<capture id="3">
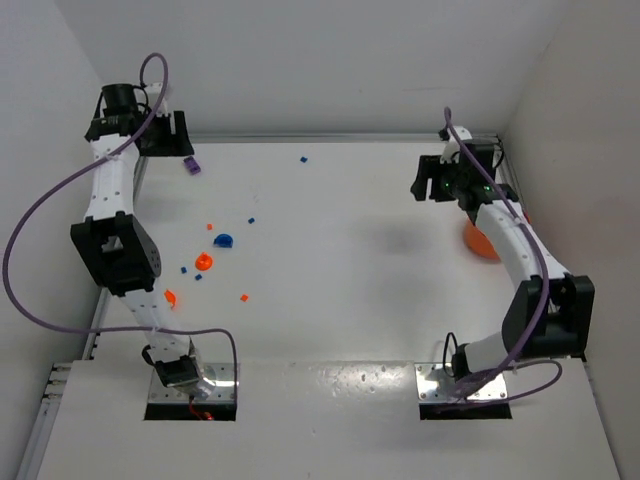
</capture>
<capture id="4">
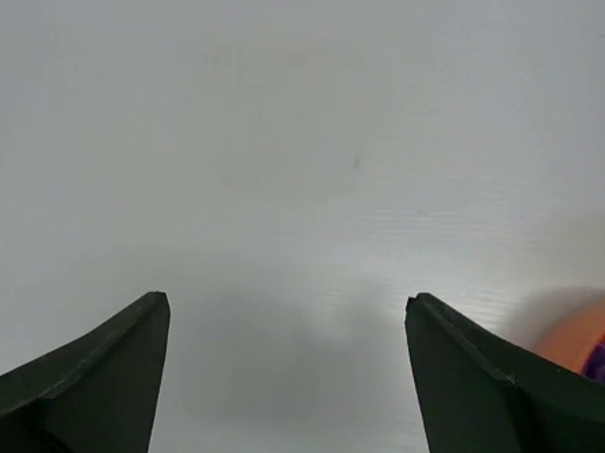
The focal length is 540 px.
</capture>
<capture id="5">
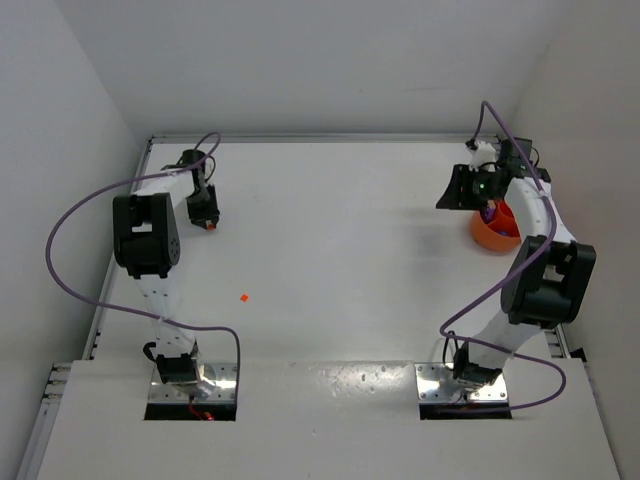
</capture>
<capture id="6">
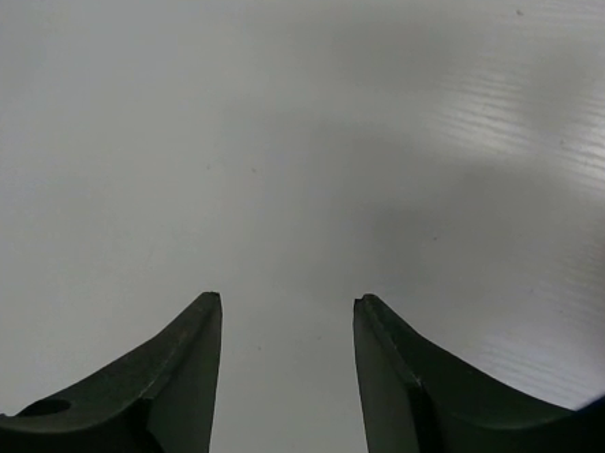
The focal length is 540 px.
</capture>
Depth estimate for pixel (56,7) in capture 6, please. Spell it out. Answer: thirteen inches
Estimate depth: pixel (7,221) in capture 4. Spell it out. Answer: sixteen inches
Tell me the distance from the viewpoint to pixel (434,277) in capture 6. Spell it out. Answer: eleven inches
